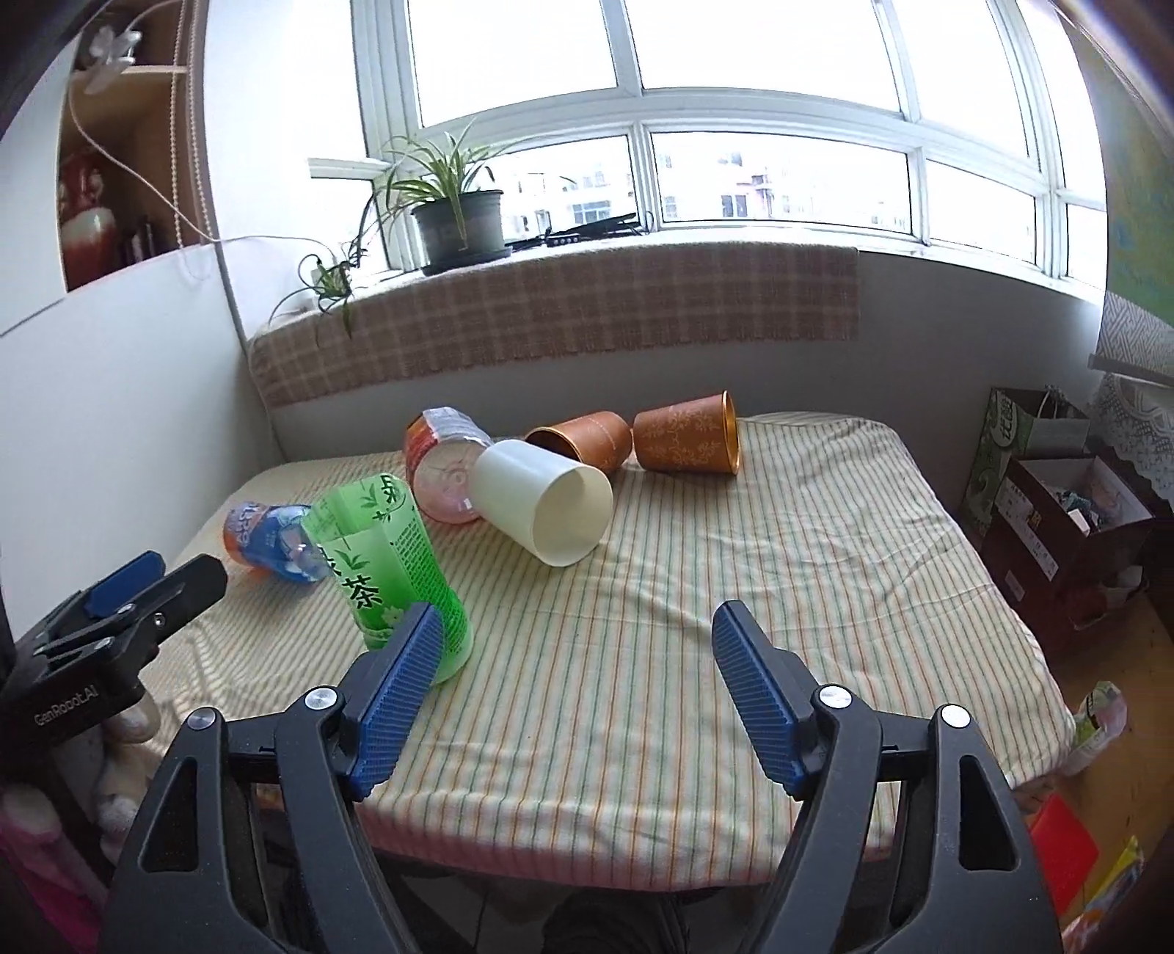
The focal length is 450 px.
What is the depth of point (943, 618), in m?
0.211
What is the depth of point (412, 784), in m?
0.188
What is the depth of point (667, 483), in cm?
39.0
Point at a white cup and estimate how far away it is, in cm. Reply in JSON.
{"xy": [548, 501], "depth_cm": 30.2}
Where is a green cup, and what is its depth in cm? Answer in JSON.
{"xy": [368, 531], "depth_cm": 18.6}
